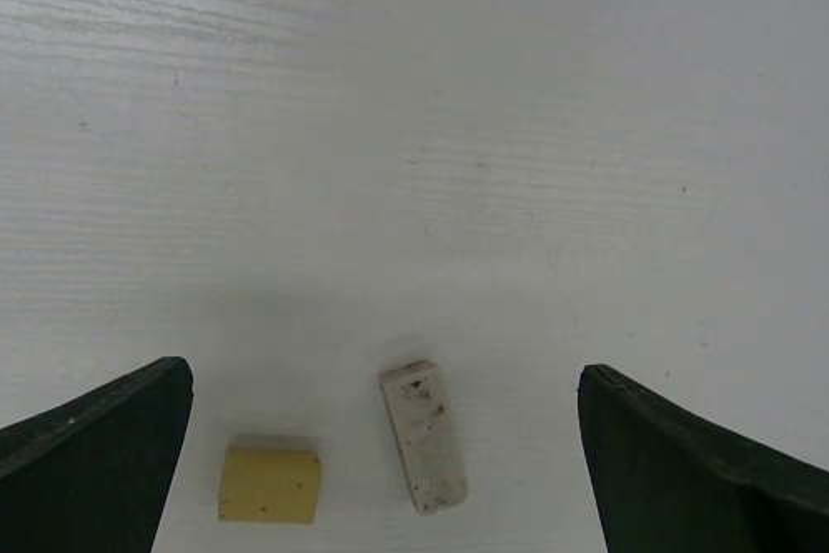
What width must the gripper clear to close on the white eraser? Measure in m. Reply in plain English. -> Close to 0.020 m.
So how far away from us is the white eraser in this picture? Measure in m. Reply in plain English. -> 0.226 m or so.
